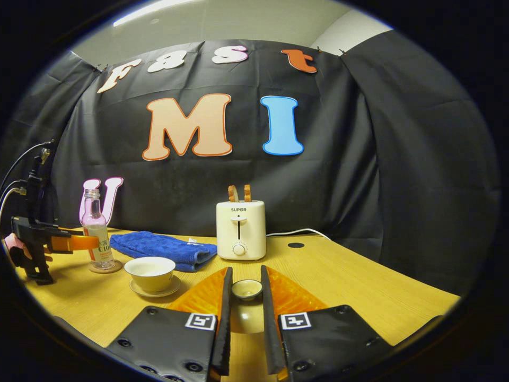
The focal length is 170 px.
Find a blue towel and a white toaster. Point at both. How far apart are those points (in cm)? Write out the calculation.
Blue towel: at (138, 244), depth ~ 40.6 cm
White toaster: at (239, 215), depth ~ 41.8 cm
Gap in the image plane ~ 32.0 cm
Depth gap = 41.8 - 40.6 = 1.2 cm
Straight-line distance = sqrt(gap in the image plane**2 + depth gap**2) = sqrt(32.0**2 + 1.2**2) = 32.0 cm
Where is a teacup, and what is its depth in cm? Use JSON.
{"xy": [150, 269], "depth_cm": 24.3}
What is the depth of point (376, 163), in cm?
55.9
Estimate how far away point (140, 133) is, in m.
0.63
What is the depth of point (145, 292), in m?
0.20
